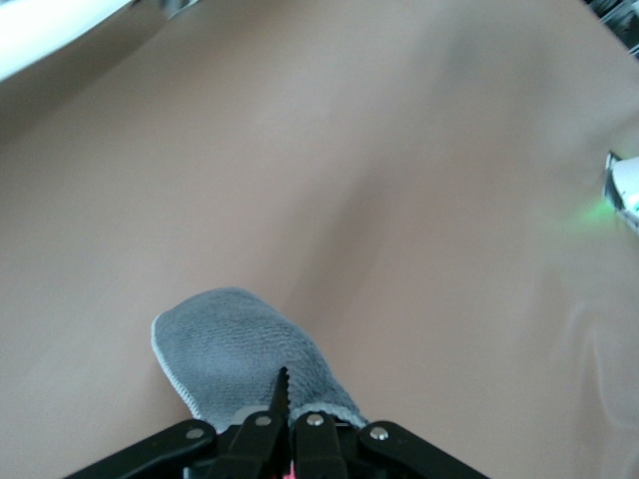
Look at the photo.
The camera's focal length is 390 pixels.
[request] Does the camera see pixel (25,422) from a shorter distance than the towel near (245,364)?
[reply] no
